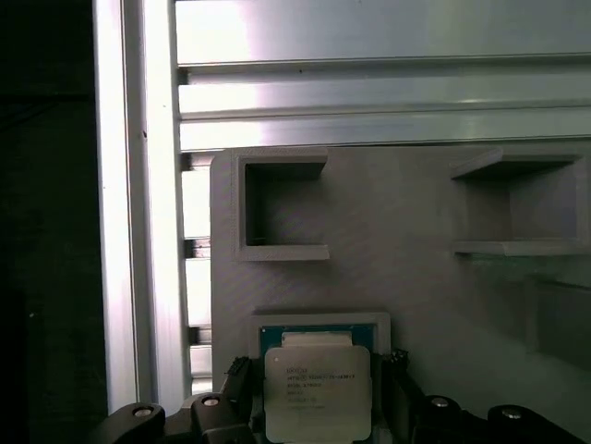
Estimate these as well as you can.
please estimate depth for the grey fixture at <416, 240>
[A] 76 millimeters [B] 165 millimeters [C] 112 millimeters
[B] 165 millimeters

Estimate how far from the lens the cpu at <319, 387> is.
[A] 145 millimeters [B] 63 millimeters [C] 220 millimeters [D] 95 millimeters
[A] 145 millimeters

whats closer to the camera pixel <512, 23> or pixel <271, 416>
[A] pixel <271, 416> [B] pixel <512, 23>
[A] pixel <271, 416>

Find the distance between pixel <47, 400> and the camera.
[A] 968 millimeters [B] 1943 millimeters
[A] 968 millimeters

